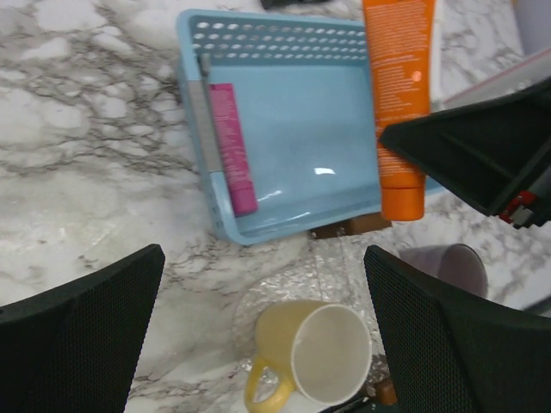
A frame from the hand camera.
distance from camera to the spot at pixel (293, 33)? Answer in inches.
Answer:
roughly 14.1 in
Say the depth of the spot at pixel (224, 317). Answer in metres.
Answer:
roughly 0.347 m
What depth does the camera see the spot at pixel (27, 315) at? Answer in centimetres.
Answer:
roughly 7.5 cm
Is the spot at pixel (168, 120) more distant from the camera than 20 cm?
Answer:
yes
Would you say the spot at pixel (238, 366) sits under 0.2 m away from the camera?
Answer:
no
